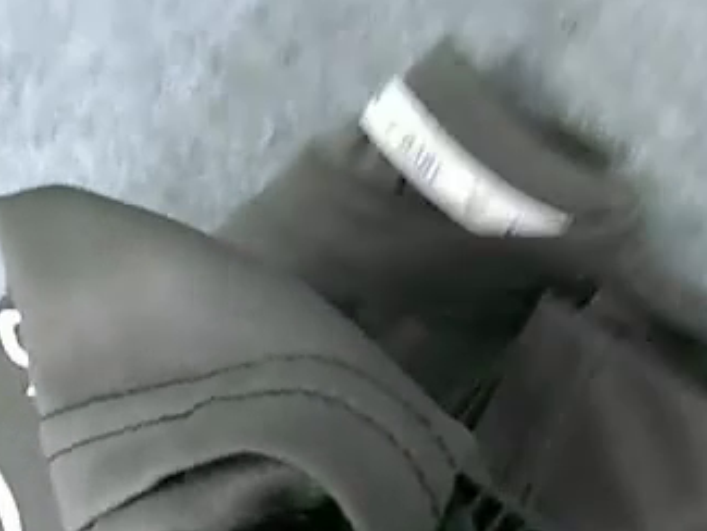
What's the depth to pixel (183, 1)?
265 mm
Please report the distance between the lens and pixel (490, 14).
250 mm
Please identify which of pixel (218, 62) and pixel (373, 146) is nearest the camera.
pixel (373, 146)
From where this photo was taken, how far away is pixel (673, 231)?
234 mm
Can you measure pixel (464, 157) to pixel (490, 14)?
56 mm
